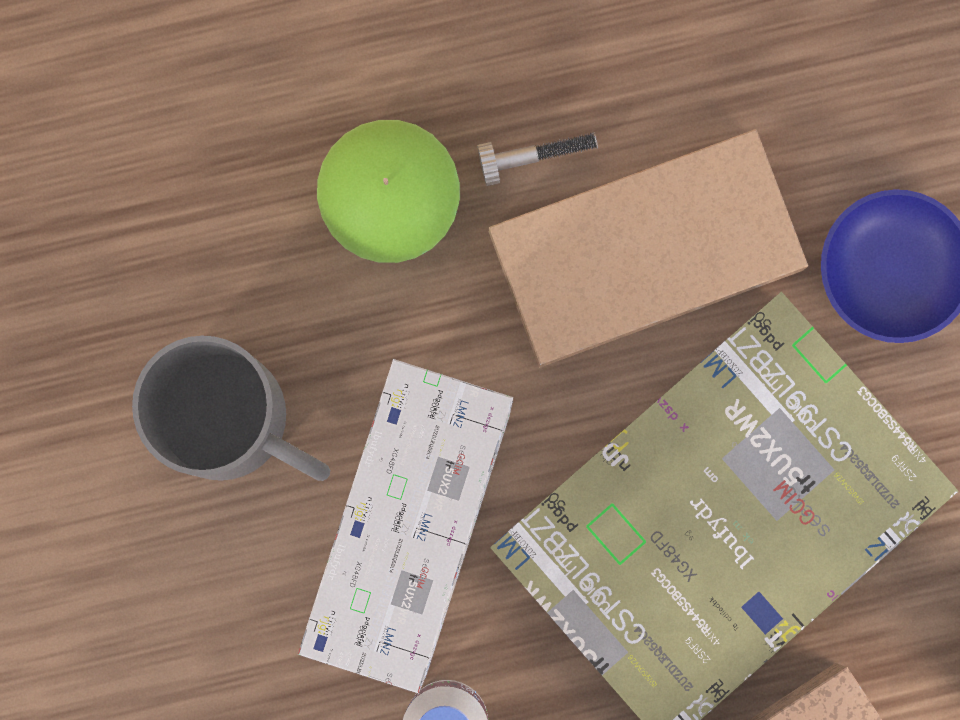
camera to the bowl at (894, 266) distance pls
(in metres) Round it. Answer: 1.5
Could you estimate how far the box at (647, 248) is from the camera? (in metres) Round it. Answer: 1.5
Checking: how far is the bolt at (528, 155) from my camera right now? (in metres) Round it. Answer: 1.5
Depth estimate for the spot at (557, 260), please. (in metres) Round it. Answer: 1.5
